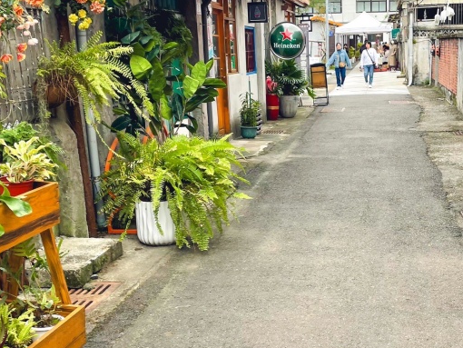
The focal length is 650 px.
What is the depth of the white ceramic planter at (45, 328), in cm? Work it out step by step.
Opposite edges: (32, 342), (63, 316)
Actual size ≈ 22.1 cm
Size in pixels = √((63 − 32)² + (342 − 316)²) = 40 px
Distance = focal length × actual size / size in pixels = 650 × 22.1 / 40 = 359.1 cm
